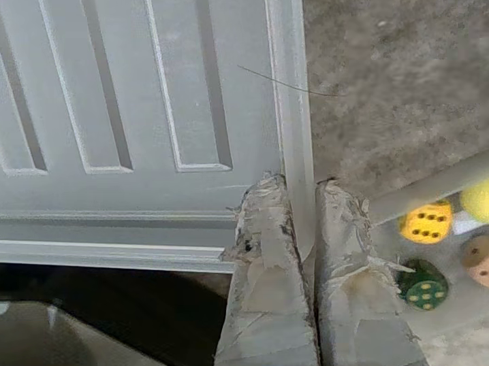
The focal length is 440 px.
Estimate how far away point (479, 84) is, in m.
0.499
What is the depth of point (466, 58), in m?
0.489
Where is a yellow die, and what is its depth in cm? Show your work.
Position in the image: (426, 223)
Endpoints: (401, 234), (452, 216)
Apparent size = √((452 − 401)² + (234 − 216)²) = 54 px
Actual size ≈ 6.1 cm
Depth = focal length × actual size / apparent size = 440 × 6.1 / 54 = 49.7 cm
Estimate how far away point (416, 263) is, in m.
0.584
